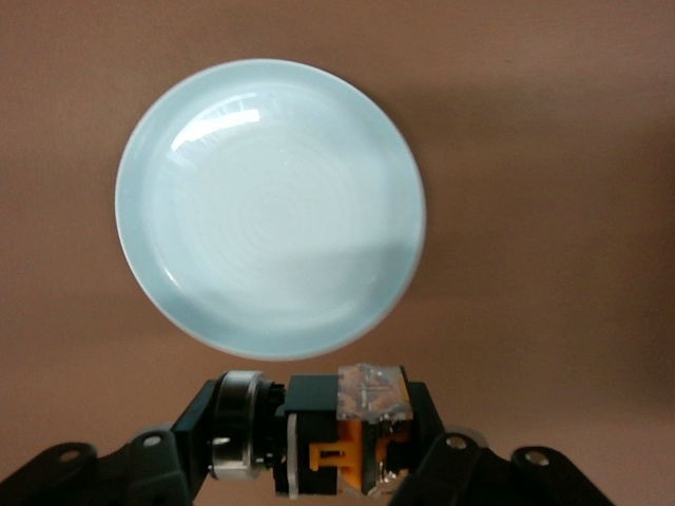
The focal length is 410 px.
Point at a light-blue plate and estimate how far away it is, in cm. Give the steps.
Location: (270, 195)
Endpoints: (116, 209), (424, 209)
Apparent size = 424 − 116 = 308 px
True size ≈ 18.3 cm
Distance = focal length × true size ÷ apparent size = 410 × 18.3 ÷ 308 = 24.4 cm
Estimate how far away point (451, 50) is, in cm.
23.8
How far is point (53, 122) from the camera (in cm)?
23.9
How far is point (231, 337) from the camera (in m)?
0.277
